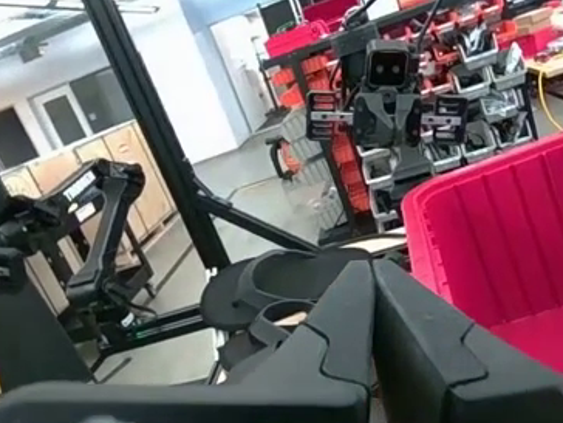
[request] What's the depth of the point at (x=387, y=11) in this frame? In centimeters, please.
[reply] approx. 208.2 centimeters
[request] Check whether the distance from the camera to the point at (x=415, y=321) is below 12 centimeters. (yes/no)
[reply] yes
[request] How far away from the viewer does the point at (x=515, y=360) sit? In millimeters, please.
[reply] approx. 61 millimeters
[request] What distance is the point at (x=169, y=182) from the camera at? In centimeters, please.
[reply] approx. 80.7 centimeters
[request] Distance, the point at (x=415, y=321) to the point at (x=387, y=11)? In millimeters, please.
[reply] approx. 2235 millimeters
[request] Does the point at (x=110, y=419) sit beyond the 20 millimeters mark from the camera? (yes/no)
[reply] yes
